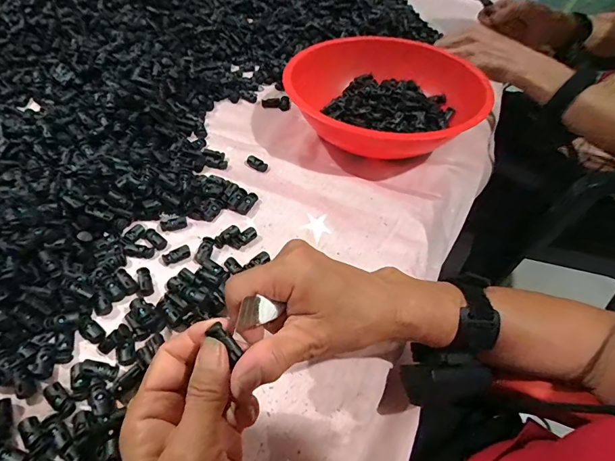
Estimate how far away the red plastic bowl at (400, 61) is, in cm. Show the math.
Edges: (286, 94), (495, 94)
Physical span ≈ 27.9 cm
Span in the image = 495 − 286 = 209 px
Focal length ≈ 380 px
Depth = focal length × physical span / span in the image = 380 × 27.9 / 209 = 50.7 cm
